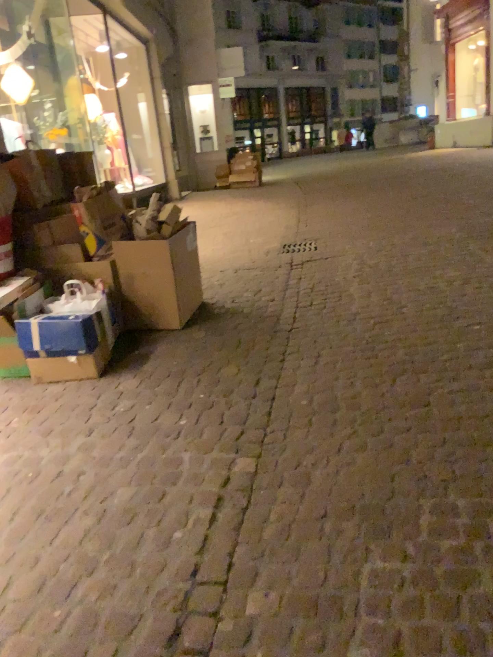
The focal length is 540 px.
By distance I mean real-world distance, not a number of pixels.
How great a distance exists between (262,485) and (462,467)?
2.41ft

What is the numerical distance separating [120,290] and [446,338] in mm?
2099

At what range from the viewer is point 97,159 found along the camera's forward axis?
422 cm

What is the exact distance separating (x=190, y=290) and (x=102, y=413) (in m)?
1.21

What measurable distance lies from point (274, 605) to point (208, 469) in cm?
73

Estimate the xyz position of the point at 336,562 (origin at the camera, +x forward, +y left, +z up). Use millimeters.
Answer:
(1656, -278, -736)

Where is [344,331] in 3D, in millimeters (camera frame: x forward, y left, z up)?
(3264, -595, -59)

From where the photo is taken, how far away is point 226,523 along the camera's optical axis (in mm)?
1909

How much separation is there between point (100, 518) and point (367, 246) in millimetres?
3660

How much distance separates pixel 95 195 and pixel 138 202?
23.7 inches

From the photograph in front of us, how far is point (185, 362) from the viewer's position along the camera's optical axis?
3.17 meters

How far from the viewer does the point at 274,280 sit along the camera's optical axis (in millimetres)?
4461

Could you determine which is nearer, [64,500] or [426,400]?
[64,500]

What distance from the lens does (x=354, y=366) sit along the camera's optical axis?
9.24 feet

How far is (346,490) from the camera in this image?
1.96 meters

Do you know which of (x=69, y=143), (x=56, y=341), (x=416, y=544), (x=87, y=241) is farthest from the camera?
(x=69, y=143)

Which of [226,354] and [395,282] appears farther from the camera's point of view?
[395,282]

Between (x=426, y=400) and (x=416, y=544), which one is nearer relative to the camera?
(x=416, y=544)

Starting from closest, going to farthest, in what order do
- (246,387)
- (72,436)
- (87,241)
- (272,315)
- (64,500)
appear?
1. (64,500)
2. (72,436)
3. (246,387)
4. (87,241)
5. (272,315)

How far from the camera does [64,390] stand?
301cm

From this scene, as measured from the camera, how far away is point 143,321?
369 centimetres

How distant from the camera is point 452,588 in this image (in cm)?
150

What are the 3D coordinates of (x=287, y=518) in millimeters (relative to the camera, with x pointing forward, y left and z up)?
(1880, -147, -684)
